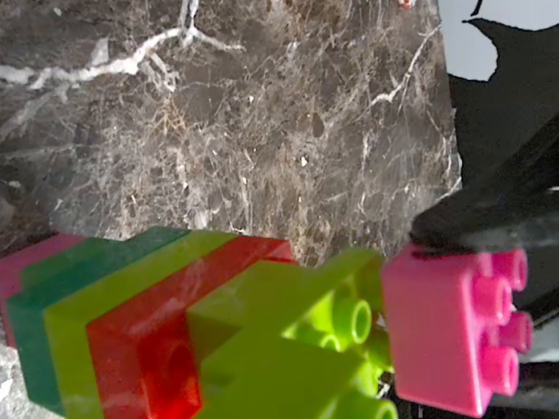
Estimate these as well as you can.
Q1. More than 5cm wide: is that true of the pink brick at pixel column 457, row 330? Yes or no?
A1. no

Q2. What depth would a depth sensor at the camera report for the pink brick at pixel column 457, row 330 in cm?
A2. around 11.7cm

